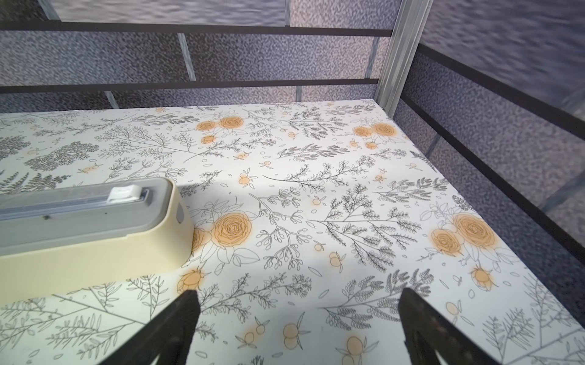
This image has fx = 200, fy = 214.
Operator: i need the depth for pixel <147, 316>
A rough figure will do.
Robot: That's 6 inches.
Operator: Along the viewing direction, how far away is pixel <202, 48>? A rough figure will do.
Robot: Maybe 15 inches.
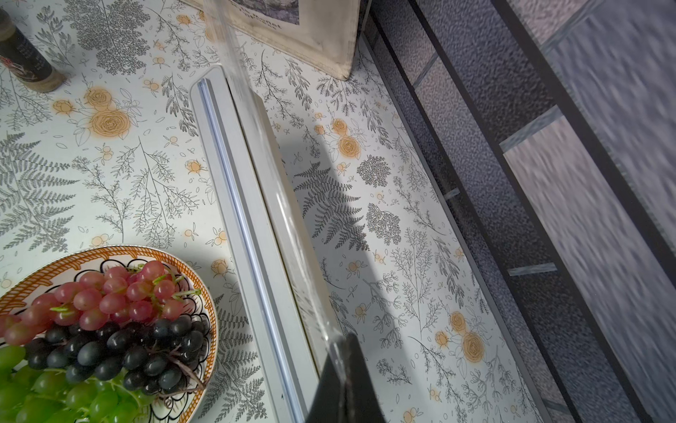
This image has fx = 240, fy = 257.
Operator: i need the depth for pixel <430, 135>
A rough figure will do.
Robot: That's 18 inches.
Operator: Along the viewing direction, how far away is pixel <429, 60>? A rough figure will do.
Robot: Maybe 16 inches.
